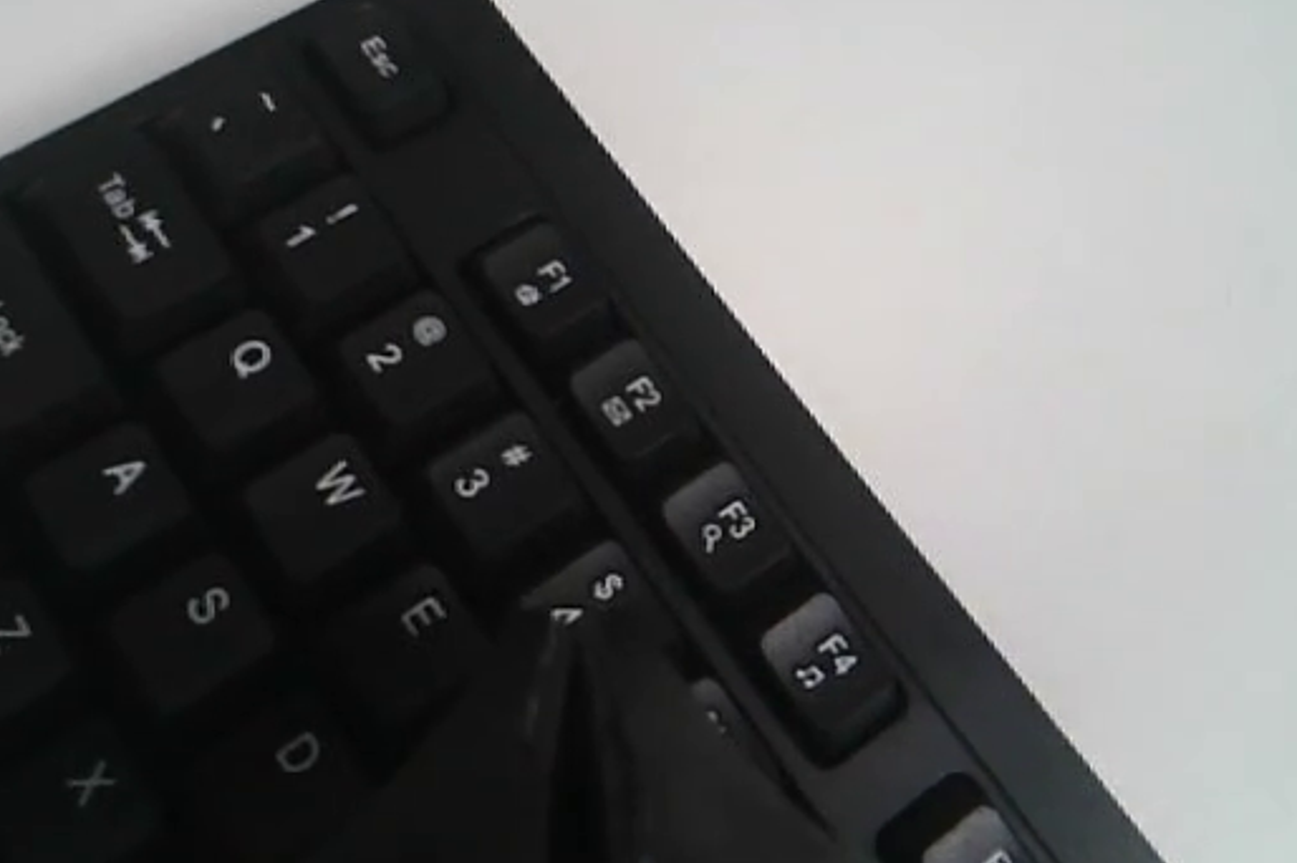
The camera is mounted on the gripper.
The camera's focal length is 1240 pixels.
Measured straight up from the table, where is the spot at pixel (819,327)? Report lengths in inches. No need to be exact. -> Measured up from the table, the spot at pixel (819,327) is at 0 inches.
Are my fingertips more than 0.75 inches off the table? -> yep
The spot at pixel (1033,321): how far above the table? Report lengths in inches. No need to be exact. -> The spot at pixel (1033,321) is 0 inches above the table.
